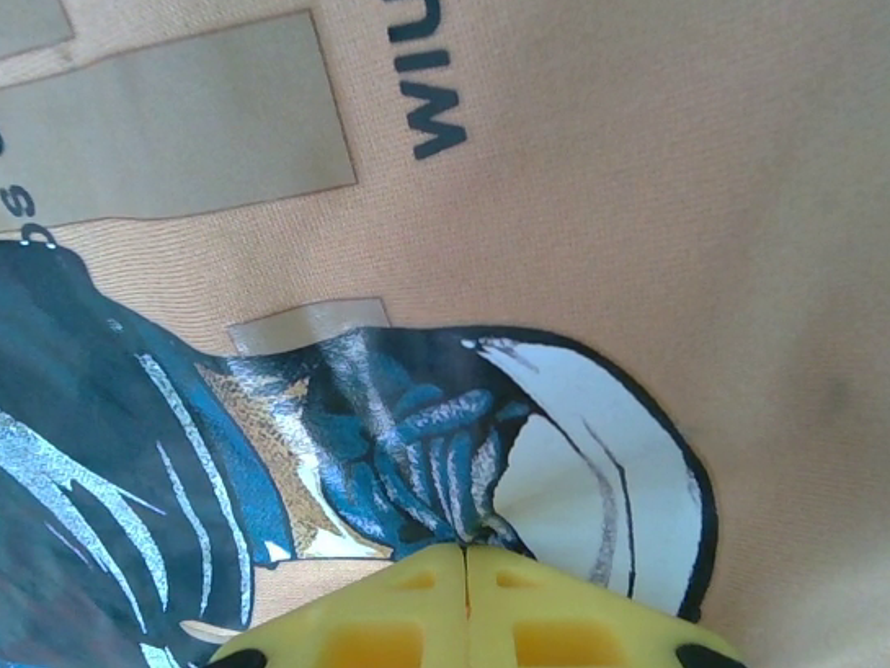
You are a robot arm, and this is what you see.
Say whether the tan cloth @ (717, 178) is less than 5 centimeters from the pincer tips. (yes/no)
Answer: no
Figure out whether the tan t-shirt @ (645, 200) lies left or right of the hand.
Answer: right
